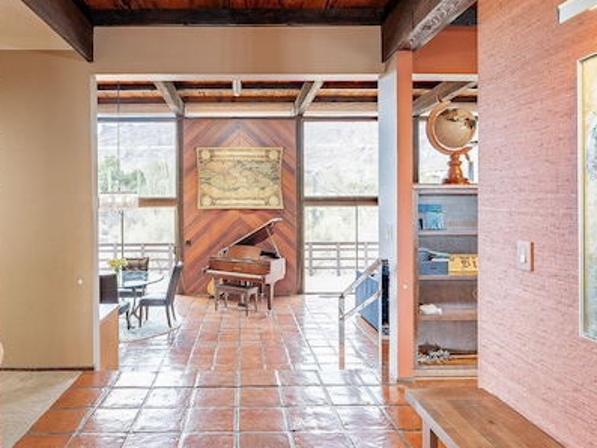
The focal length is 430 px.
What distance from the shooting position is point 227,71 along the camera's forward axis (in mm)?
3742

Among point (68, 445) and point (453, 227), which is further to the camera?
point (453, 227)

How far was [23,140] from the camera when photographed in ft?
11.7

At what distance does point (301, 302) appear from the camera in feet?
23.6

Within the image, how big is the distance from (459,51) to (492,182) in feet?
7.05

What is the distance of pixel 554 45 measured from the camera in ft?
5.93

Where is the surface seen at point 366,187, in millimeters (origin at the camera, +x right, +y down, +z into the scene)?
(1190, -696, 8183)

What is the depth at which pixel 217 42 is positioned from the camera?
3.71m

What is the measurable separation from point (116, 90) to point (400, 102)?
14.1 feet

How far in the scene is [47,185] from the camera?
11.8 feet

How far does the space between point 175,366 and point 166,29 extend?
10.3 feet

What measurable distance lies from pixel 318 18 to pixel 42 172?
2814 millimetres

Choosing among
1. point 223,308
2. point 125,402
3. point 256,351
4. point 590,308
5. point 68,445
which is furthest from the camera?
point 223,308

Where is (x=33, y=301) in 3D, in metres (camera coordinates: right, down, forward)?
(-2.37, 0.69, 3.63)

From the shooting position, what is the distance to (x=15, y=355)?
11.9 ft

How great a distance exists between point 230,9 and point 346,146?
183 inches

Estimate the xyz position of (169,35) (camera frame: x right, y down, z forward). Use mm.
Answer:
(-1155, -1677, 3641)

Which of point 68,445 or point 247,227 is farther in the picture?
point 247,227

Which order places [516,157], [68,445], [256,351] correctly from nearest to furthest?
[516,157] → [68,445] → [256,351]

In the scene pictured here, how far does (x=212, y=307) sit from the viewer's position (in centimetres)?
669

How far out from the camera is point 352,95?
7.10 m

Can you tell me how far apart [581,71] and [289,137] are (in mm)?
6317

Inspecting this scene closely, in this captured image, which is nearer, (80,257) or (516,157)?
(516,157)
